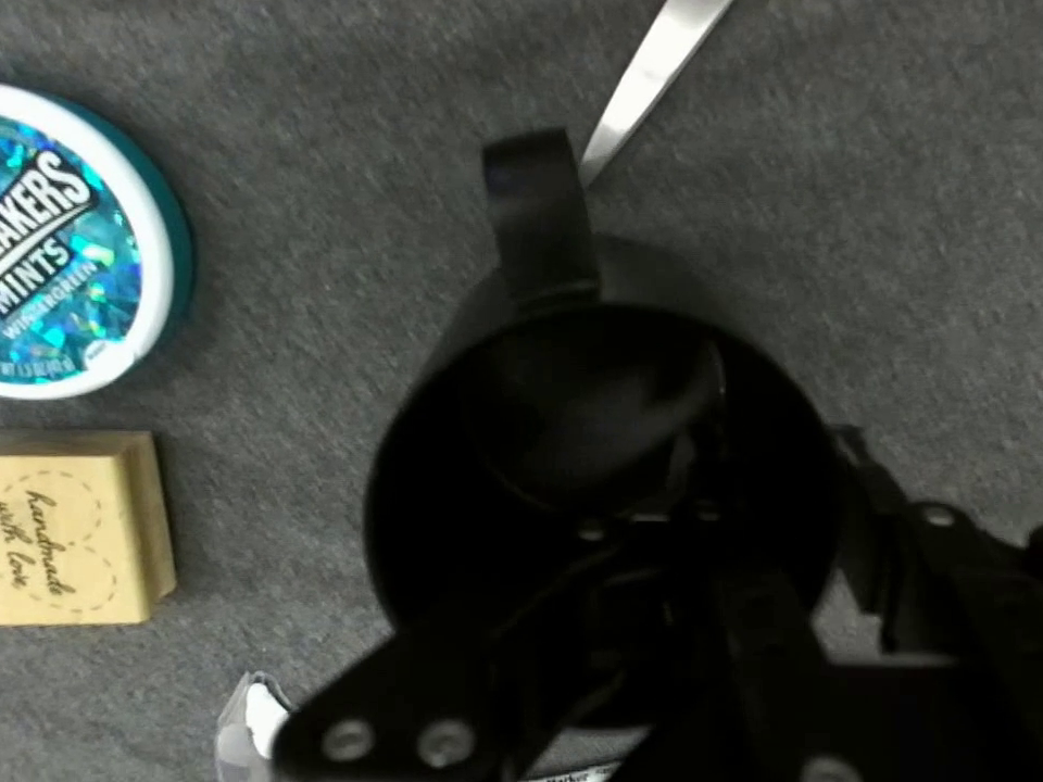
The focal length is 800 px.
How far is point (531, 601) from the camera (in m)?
0.103
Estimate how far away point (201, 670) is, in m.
0.266
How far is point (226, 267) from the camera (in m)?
0.223
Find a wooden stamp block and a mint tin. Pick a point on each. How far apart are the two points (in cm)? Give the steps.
Wooden stamp block: pixel (52, 532), depth ~ 21.9 cm
Mint tin: pixel (47, 244), depth ~ 20.0 cm
Offset across the image ~ 7.7 cm
Depth offset = 21.9 - 20.0 = 1.9 cm
Straight-line distance = sqrt(offset across the image**2 + depth offset**2) = sqrt(7.7**2 + 1.9**2) = 7.9 cm
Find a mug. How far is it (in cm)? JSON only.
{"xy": [595, 406], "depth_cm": 22.7}
